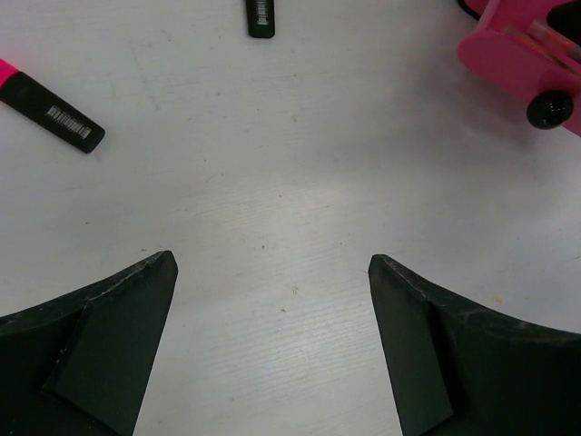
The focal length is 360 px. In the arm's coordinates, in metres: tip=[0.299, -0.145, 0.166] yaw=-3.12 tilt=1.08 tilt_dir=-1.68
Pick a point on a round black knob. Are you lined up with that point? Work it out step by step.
Round black knob: pixel (551, 108)
Going straight down, the gripper lands at: (236, 274)
Gap right in the image ≈ 0.233 m
Gap up in the image ≈ 0.127 m
Image right, in the arm's axes = (cos(yaw), sin(yaw)) = (cos(-3.12), sin(-3.12)) = (-1.000, -0.022)
Image up, in the arm's axes = (-sin(yaw), cos(yaw)) = (0.022, -1.000)
Move = gap right × image right + gap up × image up = 0.233 × (-1.000, -0.022) + 0.127 × (0.022, -1.000) = (-0.230, -0.132) m
Target = tip + move = (0.299, -0.145) + (-0.230, -0.132) = (0.069, -0.277) m
Length of the move = √((-0.230)² + (-0.132)²) = 0.265 m
Lined up (within 0.02 m)? 0.265 ≥ 0.02, so no
